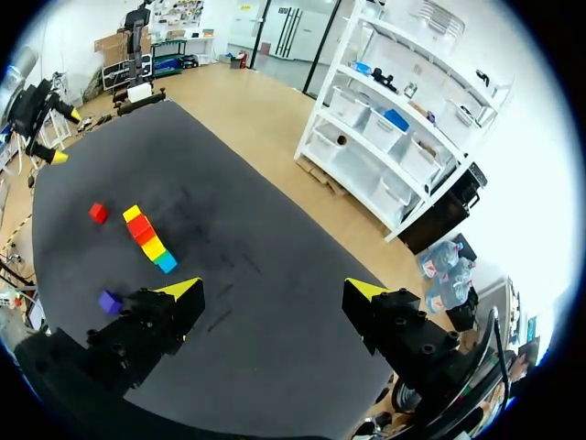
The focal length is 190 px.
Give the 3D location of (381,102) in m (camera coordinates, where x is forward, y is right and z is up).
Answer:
(1.259, 0.836, 0.929)

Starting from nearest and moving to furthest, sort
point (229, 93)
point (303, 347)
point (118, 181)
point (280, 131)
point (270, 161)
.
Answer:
point (303, 347) < point (118, 181) < point (270, 161) < point (280, 131) < point (229, 93)

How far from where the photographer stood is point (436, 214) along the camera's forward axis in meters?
1.159

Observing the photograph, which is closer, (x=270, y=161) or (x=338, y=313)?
(x=338, y=313)

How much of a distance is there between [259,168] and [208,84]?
1.948 metres

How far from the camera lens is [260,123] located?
77.06 inches

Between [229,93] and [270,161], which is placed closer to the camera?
[270,161]

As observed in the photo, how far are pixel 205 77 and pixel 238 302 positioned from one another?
343.6cm

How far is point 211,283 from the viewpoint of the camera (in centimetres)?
31.2

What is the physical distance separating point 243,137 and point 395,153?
1345 mm

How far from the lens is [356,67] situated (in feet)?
3.177

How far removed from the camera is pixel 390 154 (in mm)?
1171

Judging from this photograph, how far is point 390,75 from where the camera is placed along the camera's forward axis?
3.235 feet

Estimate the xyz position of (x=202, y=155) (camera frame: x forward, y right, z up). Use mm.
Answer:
(482, -213, 159)

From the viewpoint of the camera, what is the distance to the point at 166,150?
459 millimetres

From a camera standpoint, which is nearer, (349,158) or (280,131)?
(349,158)

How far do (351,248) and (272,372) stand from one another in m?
1.191

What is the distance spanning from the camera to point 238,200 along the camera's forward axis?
0.430m

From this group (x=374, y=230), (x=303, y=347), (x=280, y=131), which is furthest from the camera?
(x=280, y=131)

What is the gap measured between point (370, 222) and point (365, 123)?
0.811 m

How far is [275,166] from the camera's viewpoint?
63.39 inches

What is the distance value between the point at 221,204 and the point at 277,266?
0.180 meters

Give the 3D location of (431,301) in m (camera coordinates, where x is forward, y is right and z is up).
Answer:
(1.109, 1.240, -0.718)
